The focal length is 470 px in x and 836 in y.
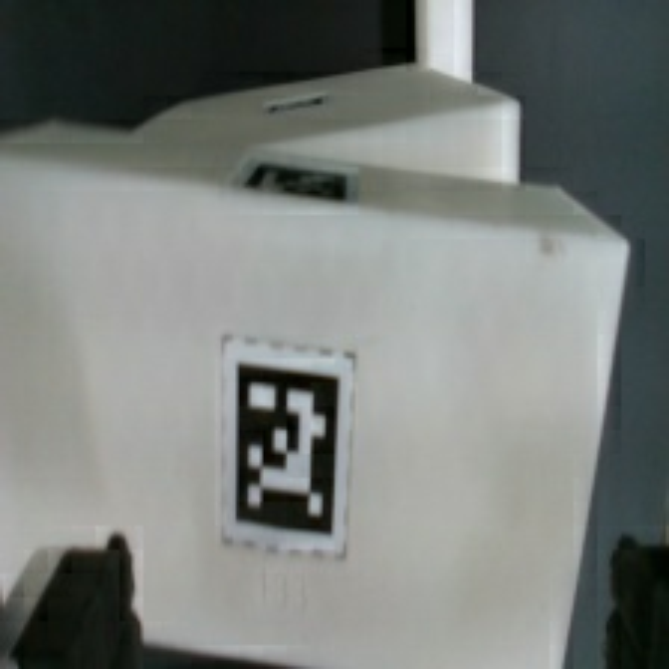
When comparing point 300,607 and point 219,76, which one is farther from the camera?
point 219,76

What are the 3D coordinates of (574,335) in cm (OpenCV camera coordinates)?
(4.2, 0.1, 8.5)

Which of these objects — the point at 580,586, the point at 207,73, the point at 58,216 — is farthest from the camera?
the point at 580,586

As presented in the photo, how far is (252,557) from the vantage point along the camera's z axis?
95 mm

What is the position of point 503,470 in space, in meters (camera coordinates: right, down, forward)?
(0.031, 0.015, 0.090)

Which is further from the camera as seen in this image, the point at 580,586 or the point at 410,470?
the point at 580,586

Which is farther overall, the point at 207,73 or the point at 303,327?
the point at 207,73

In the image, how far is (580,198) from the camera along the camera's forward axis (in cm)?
26.7

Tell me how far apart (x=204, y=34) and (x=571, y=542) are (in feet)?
0.701

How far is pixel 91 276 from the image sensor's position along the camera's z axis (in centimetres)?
8.6

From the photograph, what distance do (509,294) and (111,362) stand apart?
0.073 m

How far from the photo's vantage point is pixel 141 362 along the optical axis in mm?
88

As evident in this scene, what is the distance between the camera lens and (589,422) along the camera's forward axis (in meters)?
0.088

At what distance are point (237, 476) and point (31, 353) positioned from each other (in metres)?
0.041

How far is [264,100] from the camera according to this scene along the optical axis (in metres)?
0.201

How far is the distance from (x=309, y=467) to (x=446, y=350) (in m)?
0.029

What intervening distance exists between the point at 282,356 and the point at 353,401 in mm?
14

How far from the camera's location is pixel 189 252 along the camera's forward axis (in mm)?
84

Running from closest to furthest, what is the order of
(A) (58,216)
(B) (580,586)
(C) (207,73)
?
(A) (58,216) → (C) (207,73) → (B) (580,586)

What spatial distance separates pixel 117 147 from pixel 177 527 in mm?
45

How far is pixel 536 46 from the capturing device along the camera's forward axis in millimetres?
249

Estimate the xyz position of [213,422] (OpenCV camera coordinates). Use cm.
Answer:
(-2.4, 1.0, 9.0)

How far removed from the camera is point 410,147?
0.119 metres
